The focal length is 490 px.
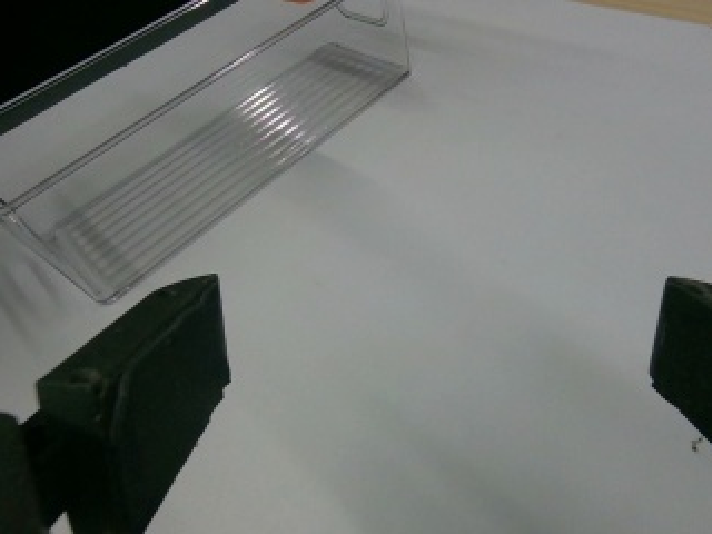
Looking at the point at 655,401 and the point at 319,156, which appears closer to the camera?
the point at 655,401

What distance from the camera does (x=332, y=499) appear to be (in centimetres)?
17.7

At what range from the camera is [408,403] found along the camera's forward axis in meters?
0.19

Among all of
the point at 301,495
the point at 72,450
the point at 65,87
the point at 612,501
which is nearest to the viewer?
the point at 72,450

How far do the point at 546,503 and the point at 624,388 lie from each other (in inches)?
2.08

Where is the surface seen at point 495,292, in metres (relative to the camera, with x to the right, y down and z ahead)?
(0.063, 0.012, 0.214)

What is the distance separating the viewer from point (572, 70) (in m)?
0.30

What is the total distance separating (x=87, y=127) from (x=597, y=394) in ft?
1.31

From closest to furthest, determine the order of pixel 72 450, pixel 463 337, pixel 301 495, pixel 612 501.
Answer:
pixel 72 450 → pixel 612 501 → pixel 301 495 → pixel 463 337

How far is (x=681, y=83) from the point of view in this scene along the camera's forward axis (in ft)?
0.88

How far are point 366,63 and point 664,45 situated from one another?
202 mm

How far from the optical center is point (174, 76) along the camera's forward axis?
415 millimetres

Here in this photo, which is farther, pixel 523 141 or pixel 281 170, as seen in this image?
pixel 281 170

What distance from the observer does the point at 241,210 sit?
290mm

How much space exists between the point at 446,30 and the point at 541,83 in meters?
0.11

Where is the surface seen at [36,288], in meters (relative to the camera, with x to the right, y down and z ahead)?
(-0.181, 0.012, 0.290)

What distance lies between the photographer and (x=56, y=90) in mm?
296

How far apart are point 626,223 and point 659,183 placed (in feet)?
0.11

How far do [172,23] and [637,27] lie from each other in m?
0.31

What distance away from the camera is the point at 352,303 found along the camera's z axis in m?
0.23

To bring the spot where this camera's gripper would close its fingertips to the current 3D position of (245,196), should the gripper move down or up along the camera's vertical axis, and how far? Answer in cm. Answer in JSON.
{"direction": "up", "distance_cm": 4.9}

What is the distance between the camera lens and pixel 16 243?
12.63 inches

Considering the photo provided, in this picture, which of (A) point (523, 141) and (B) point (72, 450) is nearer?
(B) point (72, 450)

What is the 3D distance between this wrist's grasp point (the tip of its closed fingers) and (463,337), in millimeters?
100

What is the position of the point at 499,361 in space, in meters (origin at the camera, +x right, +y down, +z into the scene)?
(0.059, 0.039, 0.193)

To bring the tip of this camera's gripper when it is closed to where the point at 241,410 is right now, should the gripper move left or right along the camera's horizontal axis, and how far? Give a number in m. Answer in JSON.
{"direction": "left", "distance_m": 0.066}

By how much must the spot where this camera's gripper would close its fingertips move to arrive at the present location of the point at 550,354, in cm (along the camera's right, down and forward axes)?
(6.1, 2.9, 7.8)
